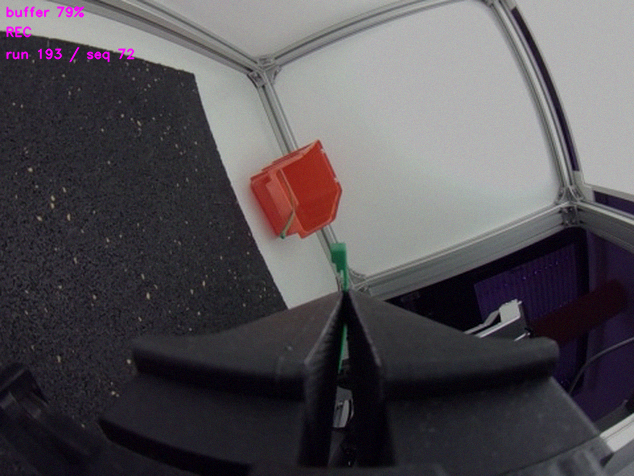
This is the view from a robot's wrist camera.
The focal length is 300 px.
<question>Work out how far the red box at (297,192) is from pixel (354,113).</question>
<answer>roughly 27.5 centimeters</answer>
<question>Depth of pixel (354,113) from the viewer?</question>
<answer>roughly 77.0 centimeters</answer>
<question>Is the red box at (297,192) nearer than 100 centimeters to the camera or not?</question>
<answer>yes</answer>
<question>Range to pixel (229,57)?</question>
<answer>roughly 60.4 centimeters</answer>
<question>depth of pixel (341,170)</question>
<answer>roughly 82.4 centimeters</answer>
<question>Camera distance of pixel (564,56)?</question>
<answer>roughly 43.8 centimeters</answer>
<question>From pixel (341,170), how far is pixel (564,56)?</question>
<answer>roughly 70.0 centimeters</answer>
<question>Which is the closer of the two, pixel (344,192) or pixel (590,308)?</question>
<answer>pixel (344,192)</answer>
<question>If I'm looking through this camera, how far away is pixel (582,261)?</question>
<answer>roughly 204.3 centimeters</answer>
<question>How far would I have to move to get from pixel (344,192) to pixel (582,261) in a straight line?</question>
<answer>roughly 275.6 centimeters</answer>
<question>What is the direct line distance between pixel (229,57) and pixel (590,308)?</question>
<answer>roughly 305.0 centimeters</answer>
